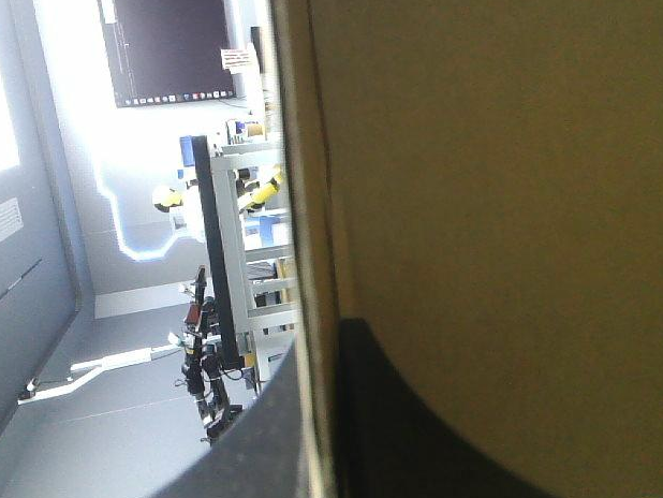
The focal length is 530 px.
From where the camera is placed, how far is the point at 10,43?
482.5 cm

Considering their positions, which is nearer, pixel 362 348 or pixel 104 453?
pixel 362 348

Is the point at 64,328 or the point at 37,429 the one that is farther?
the point at 64,328

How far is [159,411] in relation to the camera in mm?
4463

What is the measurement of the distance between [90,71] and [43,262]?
1.941m

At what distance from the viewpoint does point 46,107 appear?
5167mm

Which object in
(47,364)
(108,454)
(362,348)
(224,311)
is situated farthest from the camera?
(47,364)

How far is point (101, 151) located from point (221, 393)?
387.0 cm

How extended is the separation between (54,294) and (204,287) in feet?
10.157

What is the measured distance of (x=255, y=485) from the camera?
0.063 meters

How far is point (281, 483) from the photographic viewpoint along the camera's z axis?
6.3 cm

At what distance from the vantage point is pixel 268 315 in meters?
2.485

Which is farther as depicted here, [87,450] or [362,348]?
[87,450]

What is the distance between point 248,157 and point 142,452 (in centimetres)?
293.1

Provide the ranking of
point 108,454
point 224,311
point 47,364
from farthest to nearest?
point 47,364, point 108,454, point 224,311

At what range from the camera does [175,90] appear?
215.09 inches

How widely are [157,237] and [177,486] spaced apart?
6.112 m

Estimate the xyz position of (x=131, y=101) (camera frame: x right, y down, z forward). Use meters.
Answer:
(-2.056, -1.520, 5.400)

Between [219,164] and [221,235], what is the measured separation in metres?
0.278

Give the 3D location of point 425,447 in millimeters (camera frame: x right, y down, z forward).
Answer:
(12, 26, 72)

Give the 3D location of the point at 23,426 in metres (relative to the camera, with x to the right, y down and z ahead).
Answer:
(-2.449, 1.407, 4.326)

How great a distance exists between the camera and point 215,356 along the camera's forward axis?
8.028 feet

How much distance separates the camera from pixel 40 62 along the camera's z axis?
504.6 cm
